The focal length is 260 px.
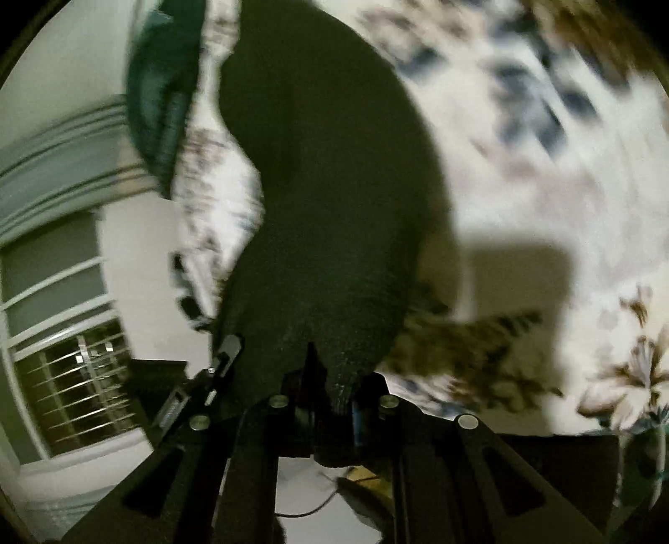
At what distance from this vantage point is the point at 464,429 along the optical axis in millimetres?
63

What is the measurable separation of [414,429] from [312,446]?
3.3 centimetres

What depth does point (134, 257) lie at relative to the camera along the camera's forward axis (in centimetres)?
112.6

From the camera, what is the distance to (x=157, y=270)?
1.196m

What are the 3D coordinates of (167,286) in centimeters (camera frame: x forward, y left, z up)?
(121.8, 95.6, -2.3)

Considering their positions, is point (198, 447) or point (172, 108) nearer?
point (198, 447)

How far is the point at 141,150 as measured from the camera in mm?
861

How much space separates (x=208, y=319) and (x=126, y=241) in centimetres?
86.9

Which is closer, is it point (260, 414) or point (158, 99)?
point (260, 414)

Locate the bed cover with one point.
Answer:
[543, 146]

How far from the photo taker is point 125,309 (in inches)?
42.27

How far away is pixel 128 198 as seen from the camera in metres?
1.124

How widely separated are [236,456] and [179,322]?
4.829ft

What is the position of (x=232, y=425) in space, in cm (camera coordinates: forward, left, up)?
(7.2, 3.6, -4.8)

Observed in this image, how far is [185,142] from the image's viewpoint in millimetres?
741

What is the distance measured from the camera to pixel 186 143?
712 millimetres

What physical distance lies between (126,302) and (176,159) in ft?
2.730

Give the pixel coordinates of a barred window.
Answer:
[75,376]

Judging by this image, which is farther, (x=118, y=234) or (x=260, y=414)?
(x=118, y=234)
